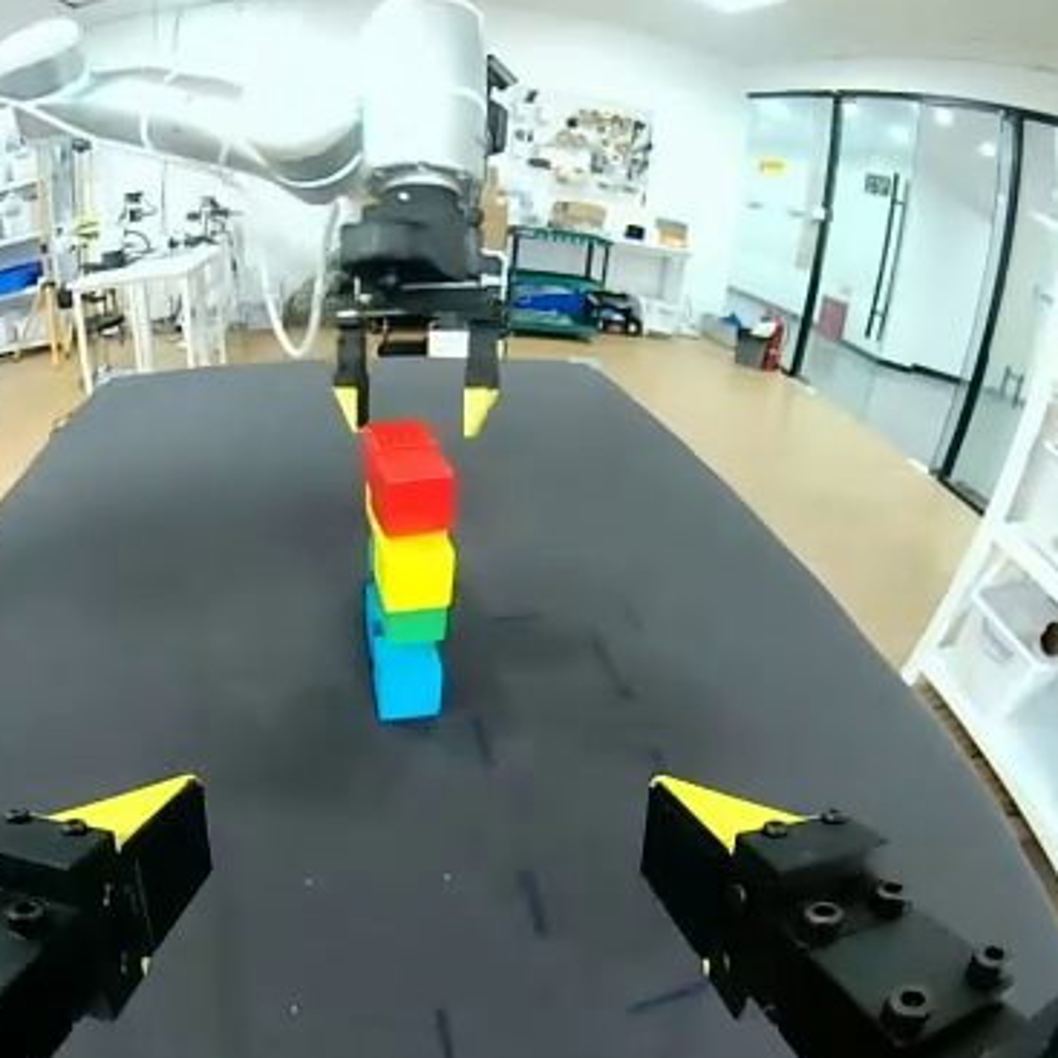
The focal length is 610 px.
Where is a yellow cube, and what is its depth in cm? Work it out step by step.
Pixel: (413, 566)
Opposite edges: (374, 556), (454, 548)
Apparent size = sqrt((454 - 374)^2 + (556 - 548)^2) = 80 px
Actual size ≈ 3.6 cm
Depth = focal length * actual size / apparent size = 610 * 3.6 / 80 = 27.4 cm
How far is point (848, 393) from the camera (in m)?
3.46
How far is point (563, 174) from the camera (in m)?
3.72
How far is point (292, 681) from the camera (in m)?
0.31
